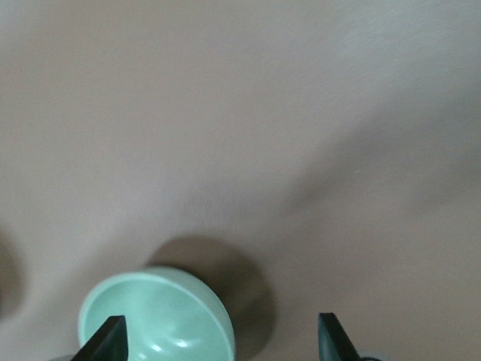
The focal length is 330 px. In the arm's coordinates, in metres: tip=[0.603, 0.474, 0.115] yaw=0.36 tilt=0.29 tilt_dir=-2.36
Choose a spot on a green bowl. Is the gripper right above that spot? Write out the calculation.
Green bowl: at (181, 336)
Spot straight below the gripper: (266, 240)
Offset right in the image ≈ -0.075 m
Offset up in the image ≈ -0.091 m
Image right, in the arm's axes = (cos(yaw), sin(yaw)) = (cos(0.36), sin(0.36)) = (0.936, 0.352)
Image up, in the arm's axes = (-sin(yaw), cos(yaw)) = (-0.352, 0.936)
Move = offset right · image right + offset up · image up = -0.075 · (0.936, 0.352) + (-0.091) · (-0.352, 0.936) = (-0.038, -0.112) m
Target = tip + move = (0.603, 0.474) + (-0.038, -0.112) = (0.565, 0.362) m
Length of the move = √((-0.038)² + (-0.112)²) = 0.118 m
Lined up (within 0.02 m)? 0.118 ≥ 0.02, so no
